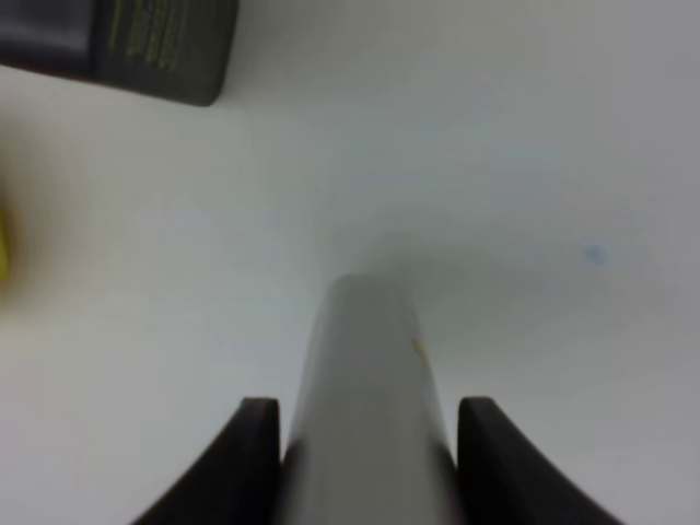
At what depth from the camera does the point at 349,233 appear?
24.3 cm

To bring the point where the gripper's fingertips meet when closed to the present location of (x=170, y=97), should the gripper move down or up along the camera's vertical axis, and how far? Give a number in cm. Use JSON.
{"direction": "up", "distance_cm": 7.7}

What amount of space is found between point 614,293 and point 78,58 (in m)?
0.193

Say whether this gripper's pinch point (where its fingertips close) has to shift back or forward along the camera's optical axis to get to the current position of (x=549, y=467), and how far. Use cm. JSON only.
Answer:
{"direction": "back", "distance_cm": 2.7}

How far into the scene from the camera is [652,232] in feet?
0.783

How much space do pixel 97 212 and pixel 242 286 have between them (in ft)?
0.195

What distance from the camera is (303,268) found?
247mm

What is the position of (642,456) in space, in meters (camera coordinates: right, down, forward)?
(0.111, 0.072, 0.253)

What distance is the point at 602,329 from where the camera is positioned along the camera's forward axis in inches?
9.66

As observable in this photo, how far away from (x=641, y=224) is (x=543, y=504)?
0.181 meters

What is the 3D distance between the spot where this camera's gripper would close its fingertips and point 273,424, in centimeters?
2.1

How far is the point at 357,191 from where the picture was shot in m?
0.241

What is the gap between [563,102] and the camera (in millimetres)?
232

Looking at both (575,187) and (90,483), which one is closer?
(575,187)

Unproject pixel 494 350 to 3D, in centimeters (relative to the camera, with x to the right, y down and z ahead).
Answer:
(5.4, 3.2, 24.8)

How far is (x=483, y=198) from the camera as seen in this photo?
239 mm

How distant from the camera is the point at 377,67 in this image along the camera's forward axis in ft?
0.763

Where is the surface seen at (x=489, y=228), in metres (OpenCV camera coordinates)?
(0.051, -0.014, 0.241)

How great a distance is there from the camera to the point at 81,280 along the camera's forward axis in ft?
0.825

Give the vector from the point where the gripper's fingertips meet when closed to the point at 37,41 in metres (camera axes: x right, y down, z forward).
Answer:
(-0.067, -0.076, 0.014)

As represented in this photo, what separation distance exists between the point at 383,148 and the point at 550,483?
16.6cm

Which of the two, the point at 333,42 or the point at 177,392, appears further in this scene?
the point at 177,392

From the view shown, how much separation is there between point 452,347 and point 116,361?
129 mm

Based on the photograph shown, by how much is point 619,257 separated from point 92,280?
19.5 centimetres
